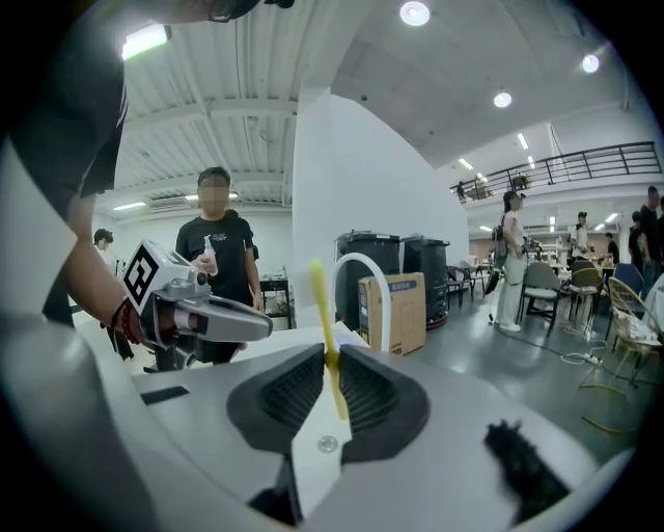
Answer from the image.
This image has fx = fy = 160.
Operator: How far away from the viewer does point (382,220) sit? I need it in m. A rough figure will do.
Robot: approx. 1.71 m
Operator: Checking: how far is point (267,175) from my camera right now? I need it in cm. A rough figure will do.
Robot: approx. 272 cm
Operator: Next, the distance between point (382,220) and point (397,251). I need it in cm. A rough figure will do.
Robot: approx. 50 cm
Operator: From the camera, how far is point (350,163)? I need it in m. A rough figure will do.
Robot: approx. 1.54 m
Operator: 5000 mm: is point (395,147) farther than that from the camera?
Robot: no
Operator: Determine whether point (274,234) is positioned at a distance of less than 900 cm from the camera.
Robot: yes
